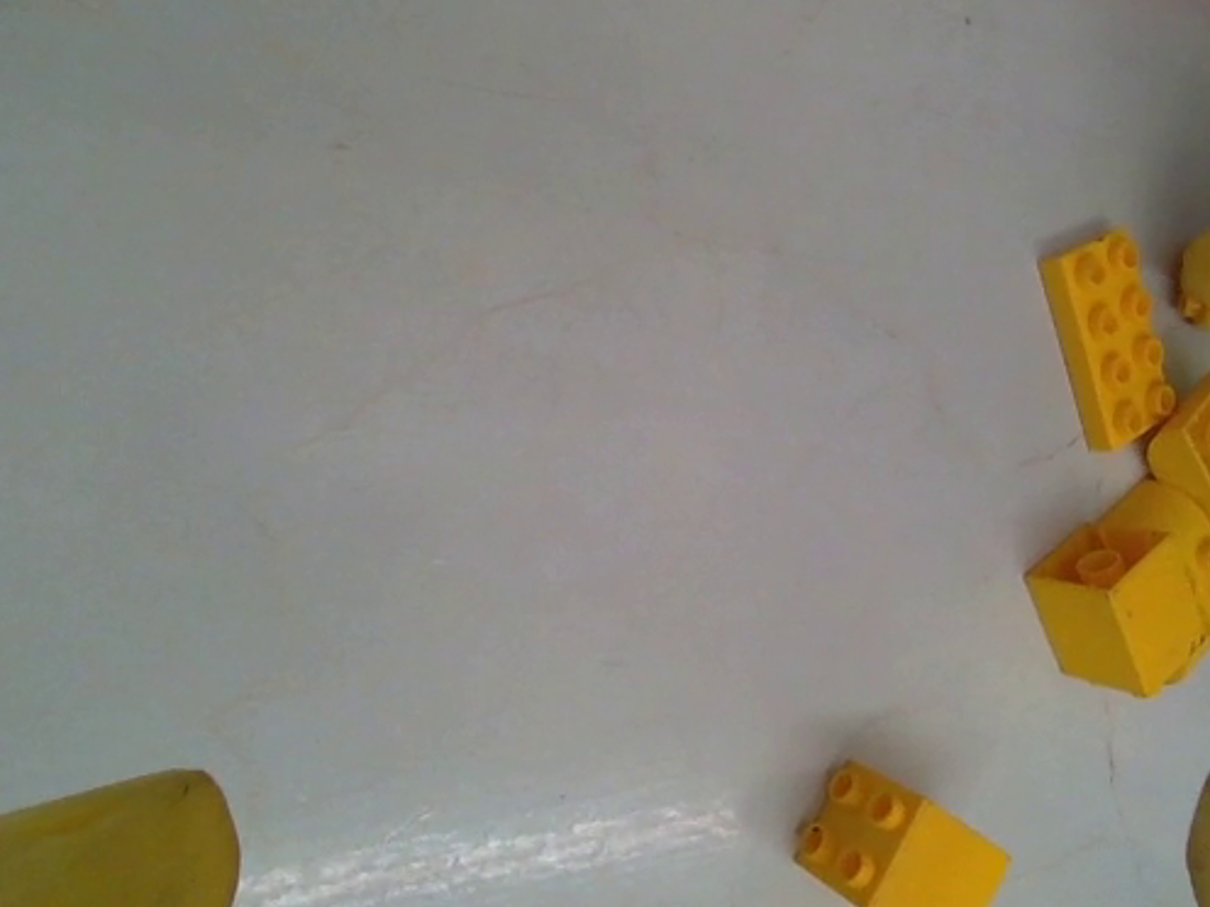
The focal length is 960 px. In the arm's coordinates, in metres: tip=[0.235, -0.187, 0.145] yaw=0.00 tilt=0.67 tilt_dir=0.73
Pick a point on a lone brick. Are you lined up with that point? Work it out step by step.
Lone brick: at (901, 854)
Where the gripper would land if lowered vertically: (402, 619)
Error right in the picture ≈ 0.111 m
Error up in the picture ≈ -0.064 m
Picture right, in the arm's axes = (cos(yaw), sin(yaw)) = (cos(0.00), sin(0.00)) = (1.000, 0.000)
Picture up, in the arm's axes = (-sin(yaw), cos(yaw)) = (0.000, 1.000)
Move = error right × picture right + error up × picture up = 0.111 × (1.000, 0.000) + (-0.064) × (0.000, 1.000) = (0.111, -0.064) m
New position = tip + move = (0.235, -0.187) + (0.111, -0.064) = (0.346, -0.251) m
Length of the move = √(0.111² + (-0.064)²) = 0.128 m
Lined up (within 0.02 m)? 0.128 ≥ 0.02, so no
